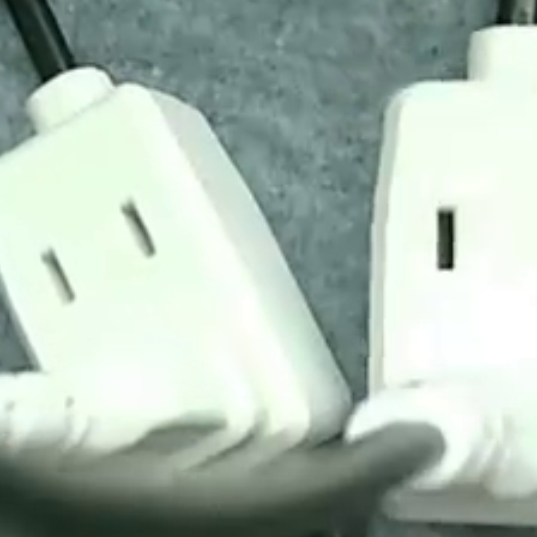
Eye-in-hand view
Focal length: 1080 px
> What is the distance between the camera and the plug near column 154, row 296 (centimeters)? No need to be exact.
12 centimetres
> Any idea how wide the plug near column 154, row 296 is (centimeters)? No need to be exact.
3 centimetres
